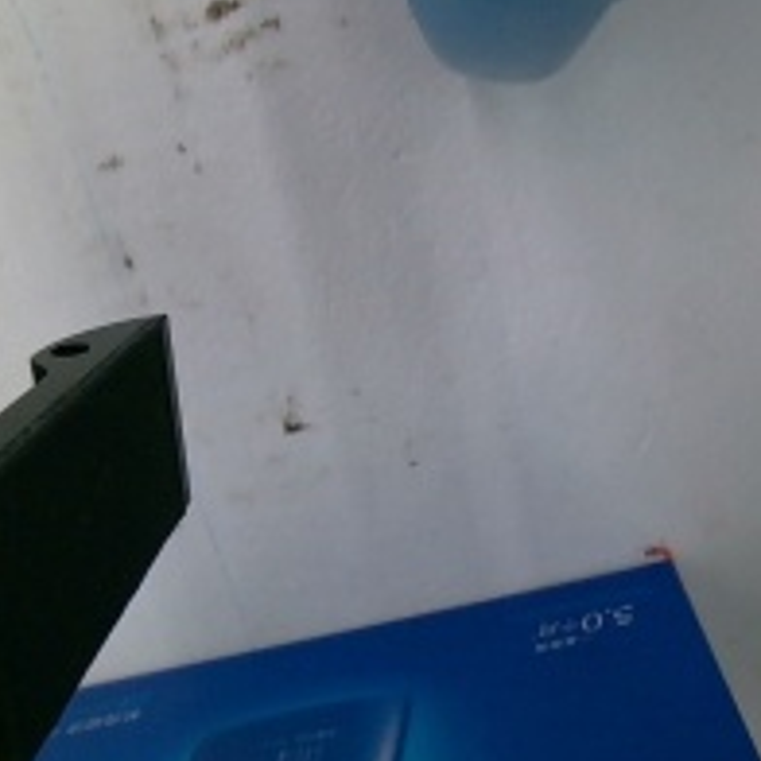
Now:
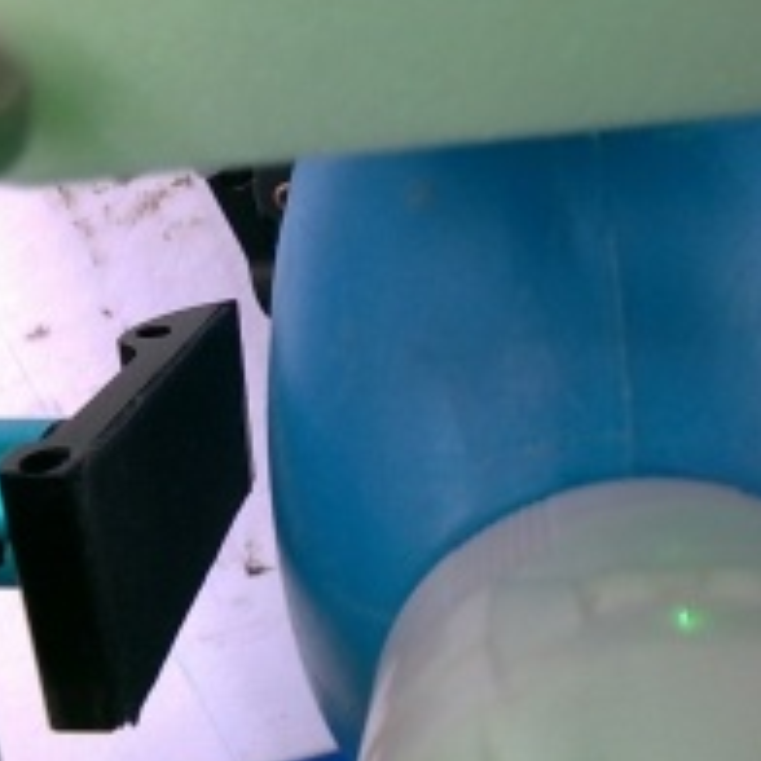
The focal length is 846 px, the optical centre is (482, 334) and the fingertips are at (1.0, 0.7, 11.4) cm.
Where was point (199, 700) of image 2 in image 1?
[220, 564]
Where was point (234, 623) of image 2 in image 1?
[265, 483]
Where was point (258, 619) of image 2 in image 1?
[289, 481]
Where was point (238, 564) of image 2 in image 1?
[276, 419]
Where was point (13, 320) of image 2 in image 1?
[89, 148]
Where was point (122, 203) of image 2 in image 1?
[210, 40]
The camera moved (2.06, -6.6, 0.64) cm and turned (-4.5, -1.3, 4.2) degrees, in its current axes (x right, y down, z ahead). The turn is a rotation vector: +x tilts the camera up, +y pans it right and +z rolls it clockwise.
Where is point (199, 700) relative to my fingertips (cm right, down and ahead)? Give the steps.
Match in image 1: (220, 564)
Lens distortion: small
Corrected for the turn = (220, 564) rotated by (4.5, 1.3, -4.2) degrees = (260, 510)
Parallax in y = 510 - 700 = -190 px
Pixels from centre = 510 - 334 = 176 px
Depth = (focal length · move down - pixels from centre · move ahead) / parallax = (846 · (-6.6) - 176 · 0.64) / (-190) = (-5583.6 - 112.64) / (-190) = -5696.24 / (-190) = 30.0 cm
Right of the camera ≈ -10.1 cm
Down from the camera ≈ 13.1 cm
Offset = (right, down, depth) - fingertips = (-10.1, 13.1, 30.0) - (1.0, 0.7, 11.4) = (-11.1, 12.4, 18.6) cm
Would the fingertips close on that exact spot? no
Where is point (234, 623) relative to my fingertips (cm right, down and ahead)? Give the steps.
Match in image 1: (265, 483)
Lens distortion: small
Corrected for the turn = (265, 483) rotated by (4.5, 1.3, -4.2) degrees = (297, 429)
Parallax in y = 429 - 623 = -194 px
Pixels from centre = 429 - 334 = 95 px
Depth = (focal length · move down - pixels from centre · move ahead) / parallax = (846 · (-6.6) - 95 · 0.64) / (-194) = (-5583.6 - 60.8) / (-194) = -5644.4 / (-194) = 29.1 cm
Right of the camera = (x - centre x) · depth / focal length = (234 - 482) · 29.1 / 846 = -8.5 cm
Down from the camera = (y - centre y) · depth / focal length = (623 - 334) · 29.1 / 846 = 9.9 cm
Offset = (right, down, depth) - fingertips = (-8.5, 9.9, 29.1) - (1.0, 0.7, 11.4) = (-9.5, 9.2, 17.7) cm
Would the fingertips close on that exact spot? no
